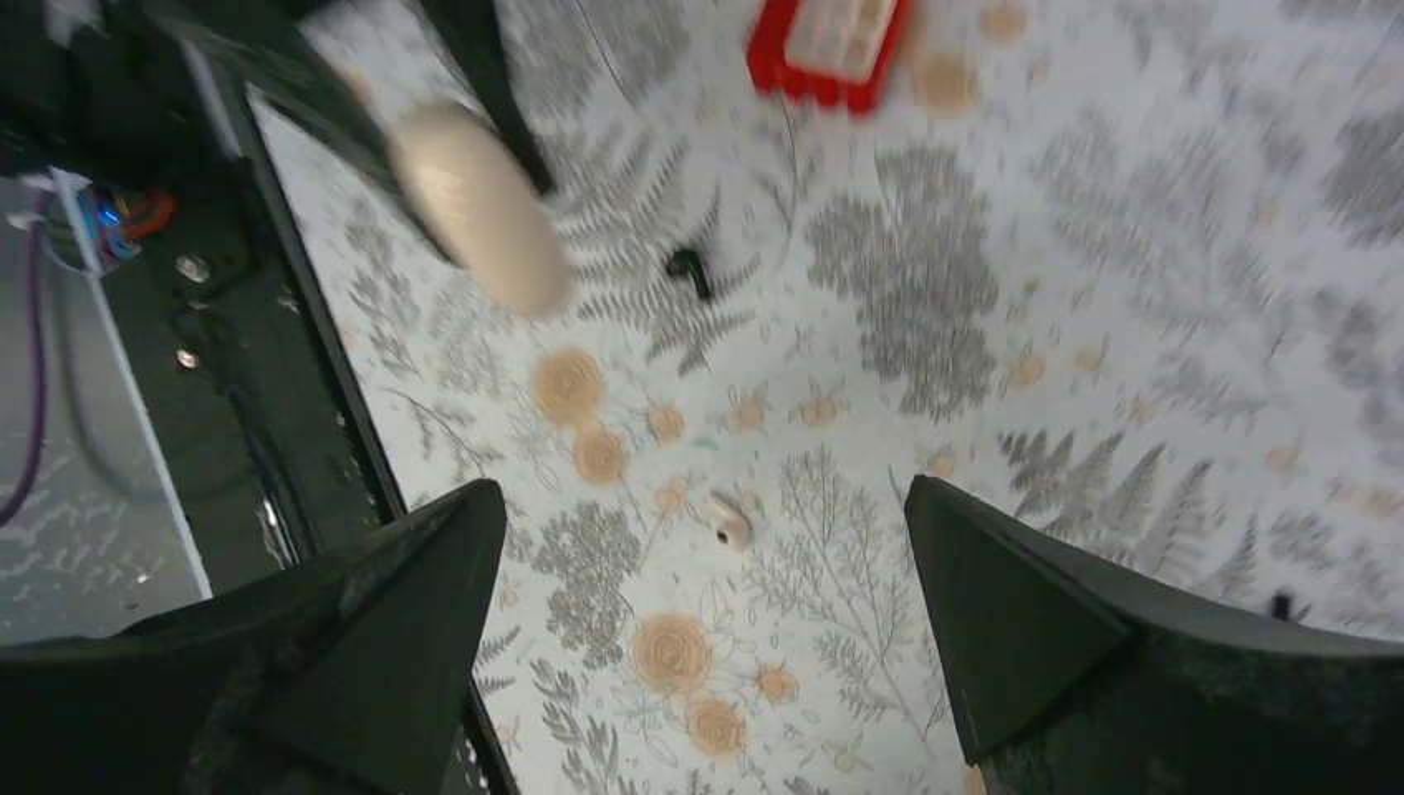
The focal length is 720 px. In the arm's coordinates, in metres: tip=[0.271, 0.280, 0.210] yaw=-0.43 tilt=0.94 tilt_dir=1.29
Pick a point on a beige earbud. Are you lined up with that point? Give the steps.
Beige earbud: pixel (734, 530)
Spot straight below the gripper: (798, 464)
Error right in the picture ≈ -0.031 m
Error up in the picture ≈ -0.033 m
Picture right, in the arm's axes = (cos(yaw), sin(yaw)) = (cos(-0.43), sin(-0.43)) = (0.909, -0.417)
Picture up, in the arm's axes = (-sin(yaw), cos(yaw)) = (0.417, 0.909)
Move = error right * picture right + error up * picture up = -0.031 * (0.909, -0.417) + (-0.033) * (0.417, 0.909) = (-0.042, -0.017) m
New position = tip + move = (0.271, 0.280) + (-0.042, -0.017) = (0.229, 0.263) m
Length of the move = sqrt((-0.042)^2 + (-0.017)^2) = 0.045 m
Lined up (within 0.02 m)? 0.045 >= 0.02, so no
